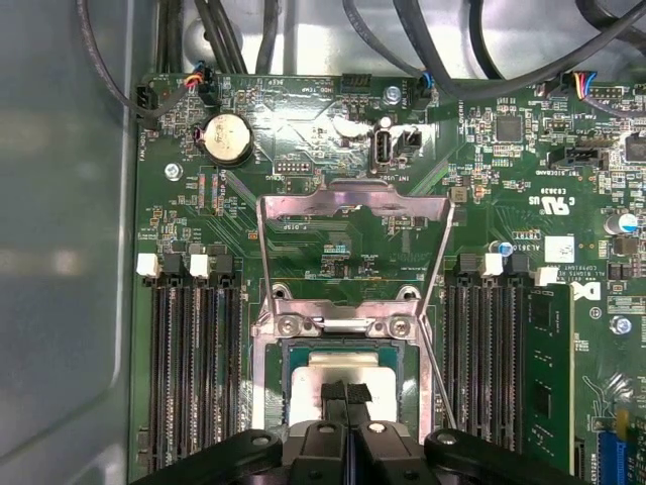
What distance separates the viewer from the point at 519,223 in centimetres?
17.6

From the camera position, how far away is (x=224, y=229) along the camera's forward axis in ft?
0.573

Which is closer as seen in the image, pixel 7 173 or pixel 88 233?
pixel 7 173

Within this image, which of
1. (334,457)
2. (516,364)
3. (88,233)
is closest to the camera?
(334,457)

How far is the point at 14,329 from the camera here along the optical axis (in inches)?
4.33

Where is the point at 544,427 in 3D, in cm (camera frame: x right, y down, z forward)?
(8.6, 7.0, 15.4)

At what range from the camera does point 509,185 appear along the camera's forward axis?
0.177 metres

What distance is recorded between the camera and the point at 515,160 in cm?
17.7

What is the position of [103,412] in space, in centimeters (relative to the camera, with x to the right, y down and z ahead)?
(-8.6, 6.5, 15.5)

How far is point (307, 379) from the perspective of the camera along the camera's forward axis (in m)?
0.164

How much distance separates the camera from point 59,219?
0.129 metres

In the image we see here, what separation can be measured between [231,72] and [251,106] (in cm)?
2.5

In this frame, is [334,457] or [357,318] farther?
[357,318]

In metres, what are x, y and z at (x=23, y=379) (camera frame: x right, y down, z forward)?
(-0.086, 0.038, 0.114)

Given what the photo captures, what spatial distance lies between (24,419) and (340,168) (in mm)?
141

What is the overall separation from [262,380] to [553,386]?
0.115 metres

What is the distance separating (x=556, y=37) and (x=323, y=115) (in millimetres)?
124

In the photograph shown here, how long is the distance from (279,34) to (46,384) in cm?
17.5

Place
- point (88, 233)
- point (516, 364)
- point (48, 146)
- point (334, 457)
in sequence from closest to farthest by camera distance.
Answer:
point (334, 457) < point (48, 146) < point (88, 233) < point (516, 364)

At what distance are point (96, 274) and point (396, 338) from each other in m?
0.121

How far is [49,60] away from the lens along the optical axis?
0.406 ft

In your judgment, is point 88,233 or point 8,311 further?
point 88,233

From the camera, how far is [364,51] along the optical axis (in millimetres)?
192
